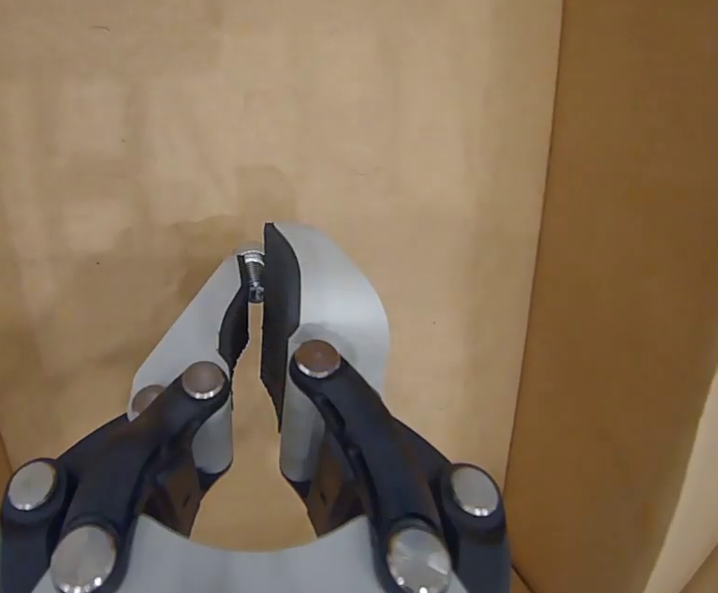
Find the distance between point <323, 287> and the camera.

0.102 metres

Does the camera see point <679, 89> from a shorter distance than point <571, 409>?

yes

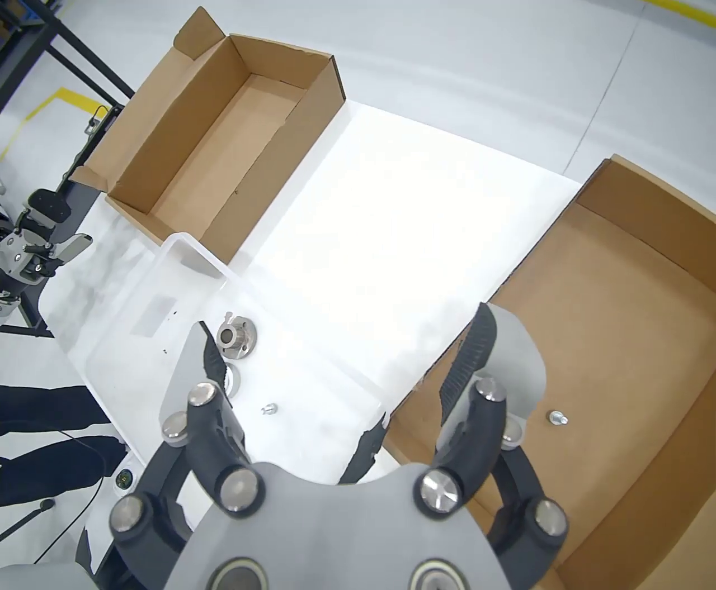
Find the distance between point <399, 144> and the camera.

0.365 metres

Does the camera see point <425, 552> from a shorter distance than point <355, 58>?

yes

